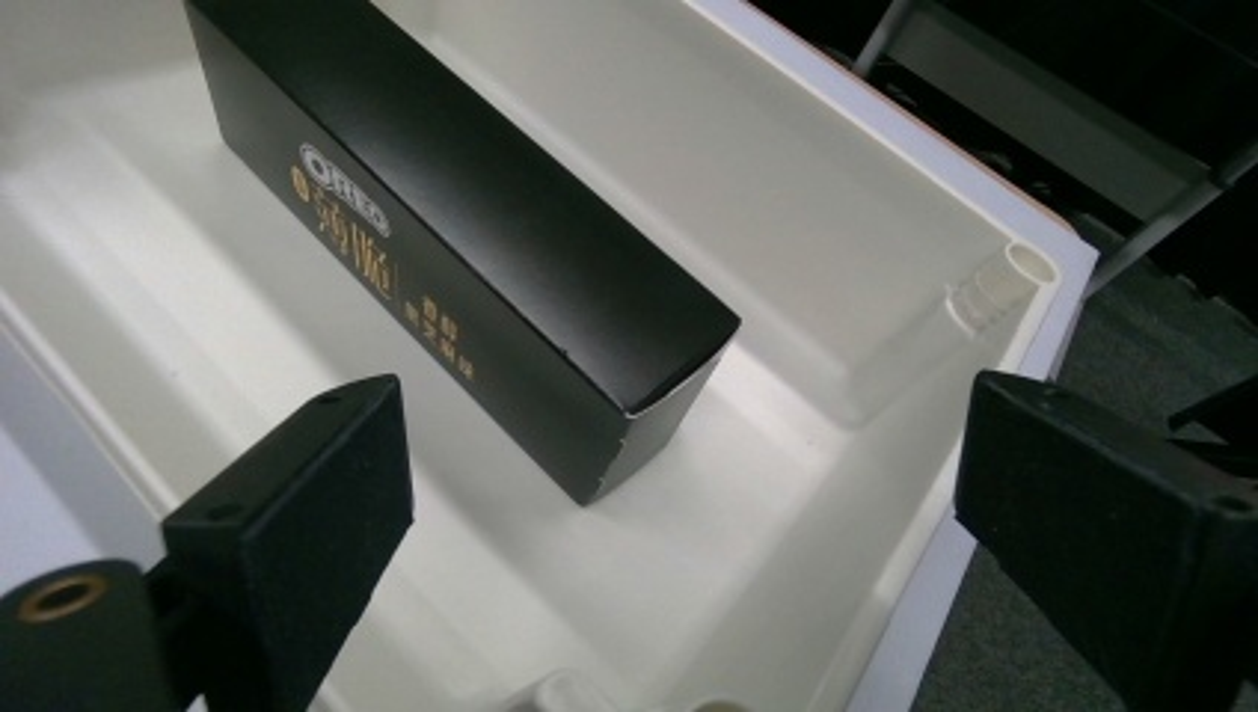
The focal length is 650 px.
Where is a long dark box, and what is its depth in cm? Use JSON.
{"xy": [556, 312], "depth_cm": 15.7}
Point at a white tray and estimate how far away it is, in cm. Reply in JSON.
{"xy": [704, 591], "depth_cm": 18.6}
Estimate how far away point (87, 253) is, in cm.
18.8
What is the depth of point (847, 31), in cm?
197.4
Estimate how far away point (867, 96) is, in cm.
41.9
